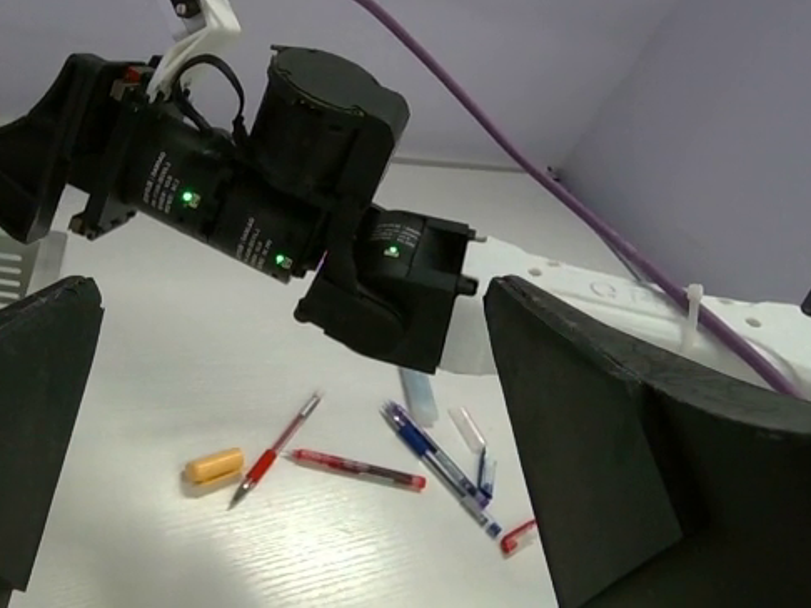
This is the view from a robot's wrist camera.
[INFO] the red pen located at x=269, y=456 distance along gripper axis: 9.2 centimeters.
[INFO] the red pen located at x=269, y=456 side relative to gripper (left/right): Left.
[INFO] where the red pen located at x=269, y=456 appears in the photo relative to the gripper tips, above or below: Below.
